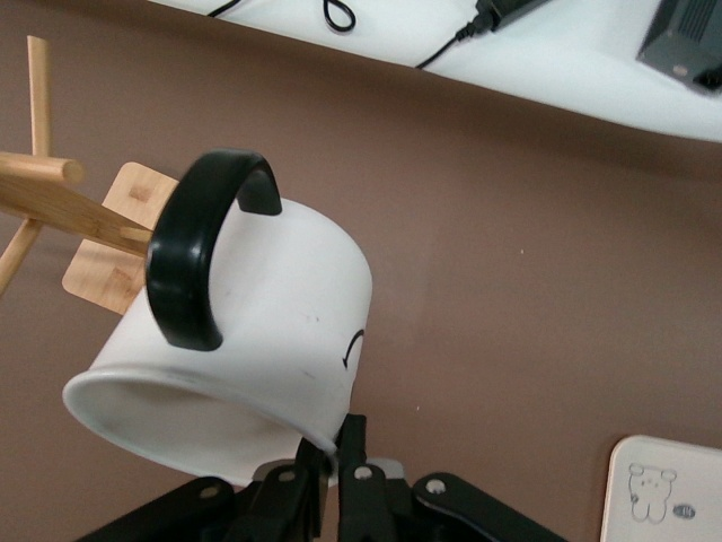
what is distance of the tray seen at (666, 497) to the camera
(1) 122.7 centimetres
(2) 33.0 centimetres
(3) 79.2 centimetres
(4) 51.1 centimetres
4
Depth-wise, point (390, 412) or the cup seen at (261, 328): which comes first?
(1) point (390, 412)
(2) the cup seen at (261, 328)
2
What's the depth to point (414, 425)?
(1) 49.6 centimetres
(2) 30.0 centimetres
1
Point (380, 383) closer than point (204, 343)?
(1) No
(2) Yes
1
At what distance from the camera does point (616, 194) appear?
(1) 96.8 centimetres
(2) 17.8 centimetres
(3) 55.1 centimetres
(4) 31.3 centimetres
3
Does point (447, 395) fall at a range of less than 40 centimetres from the camera?
(1) No
(2) Yes
1
Say the depth of point (357, 204).
(1) 51.8 centimetres
(2) 106.9 centimetres
1
